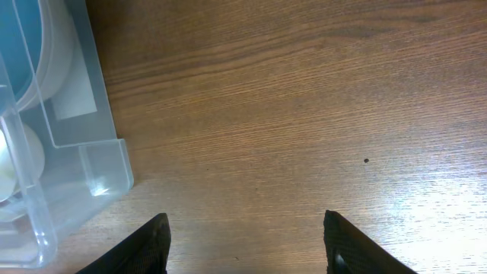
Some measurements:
- How much do the fingers need to go left or right to get in line with the blue bowl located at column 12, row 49 in m?
- Left 0.238 meters
- Work out how far left or right the container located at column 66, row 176 is from the claw. (in m)
- Left 0.222 meters
- If the gripper moves 0.4 meters in the direction it points, is it still short of the container, or not? (yes/no)
- No
- Tell me whether the blue bowl is above or below the gripper axis in the wrist view, and how far. (in m)
- Up 0.048 meters
- If the hand keeps moving straight where it points, how far until the fingertips are level with the blue bowl in m?
- 0.194 meters
